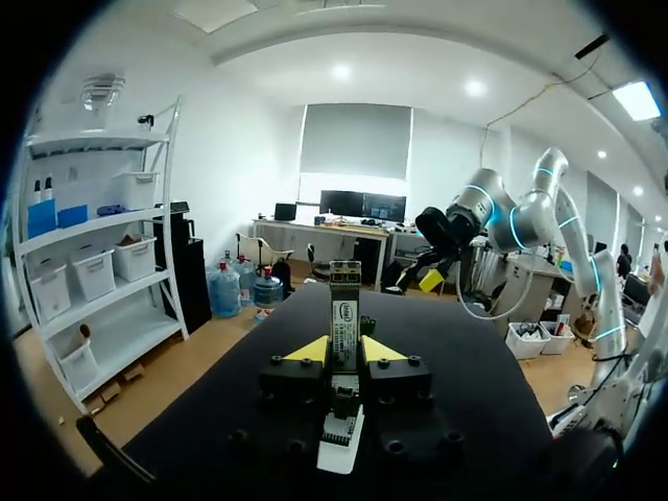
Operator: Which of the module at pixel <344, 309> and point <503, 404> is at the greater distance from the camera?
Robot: point <503, 404>
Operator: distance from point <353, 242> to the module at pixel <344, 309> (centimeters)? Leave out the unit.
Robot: 305.7
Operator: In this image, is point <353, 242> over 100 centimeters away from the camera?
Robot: Yes.
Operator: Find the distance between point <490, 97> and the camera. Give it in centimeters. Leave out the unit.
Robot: 159.8
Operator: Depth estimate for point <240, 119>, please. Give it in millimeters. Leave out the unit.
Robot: 2050
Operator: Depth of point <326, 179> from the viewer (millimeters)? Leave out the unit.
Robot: 3137
